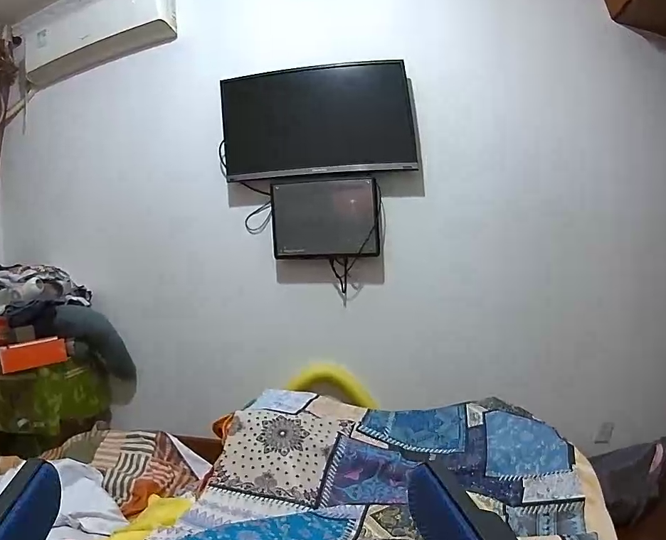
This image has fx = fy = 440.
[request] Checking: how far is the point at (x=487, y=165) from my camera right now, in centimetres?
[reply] It's roughly 160.9 centimetres from the lens.
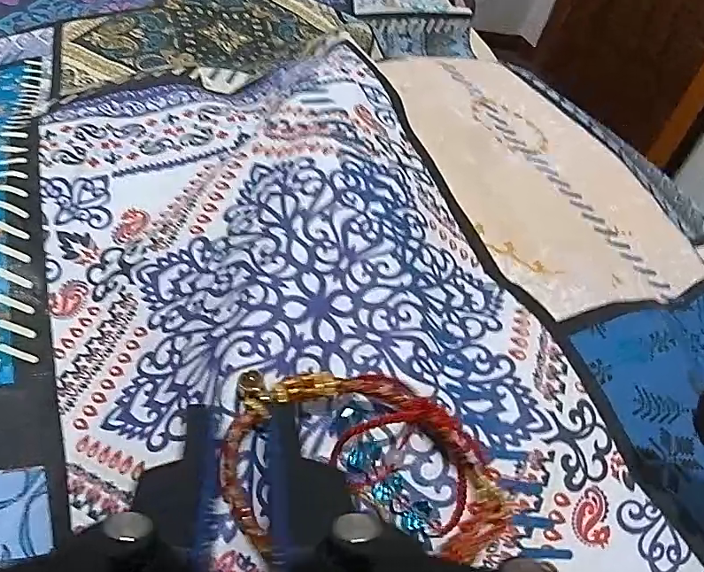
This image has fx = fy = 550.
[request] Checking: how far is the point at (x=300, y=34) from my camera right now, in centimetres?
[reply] It's roughly 39.2 centimetres from the lens.
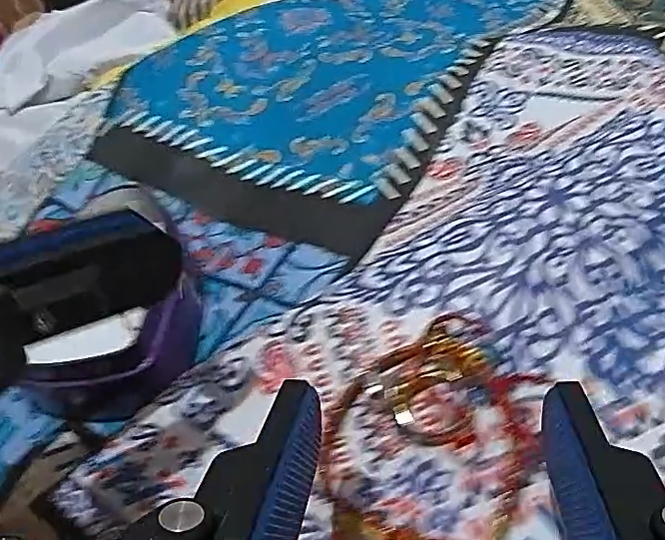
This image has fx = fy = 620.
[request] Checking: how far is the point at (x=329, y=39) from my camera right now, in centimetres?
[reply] It's roughly 35.6 centimetres from the lens.
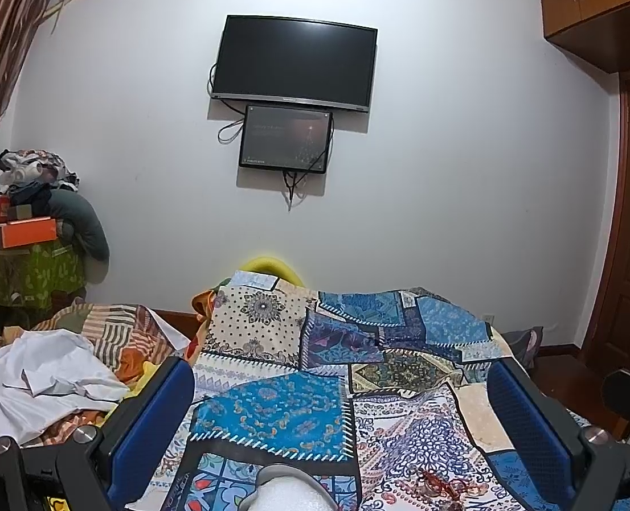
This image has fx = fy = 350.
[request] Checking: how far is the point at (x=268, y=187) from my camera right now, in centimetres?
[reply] It's roughly 163.1 centimetres from the lens.
